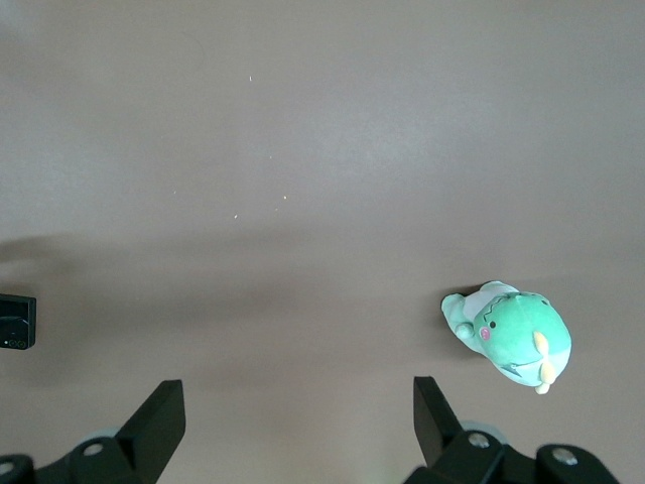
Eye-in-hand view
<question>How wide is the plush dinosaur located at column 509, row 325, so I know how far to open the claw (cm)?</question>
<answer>Approximately 9.4 cm.</answer>
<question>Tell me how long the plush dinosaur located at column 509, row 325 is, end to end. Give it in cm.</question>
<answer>Approximately 14.8 cm.</answer>
